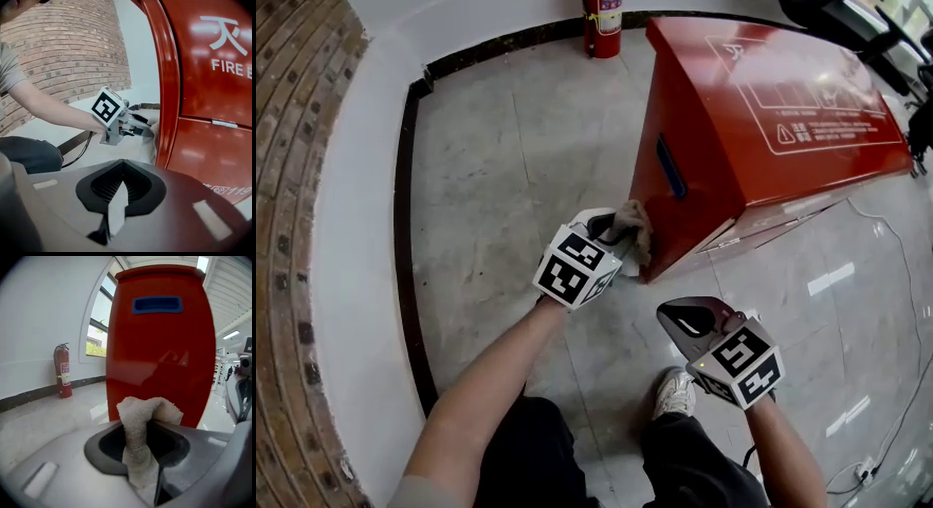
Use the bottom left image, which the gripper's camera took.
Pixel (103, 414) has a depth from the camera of 44 centimeters.
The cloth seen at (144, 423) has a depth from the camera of 8 centimeters.
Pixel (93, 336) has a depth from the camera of 126 centimeters.
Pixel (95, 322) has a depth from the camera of 114 centimeters.
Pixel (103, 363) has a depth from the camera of 118 centimeters.
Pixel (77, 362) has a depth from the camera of 81 centimeters.
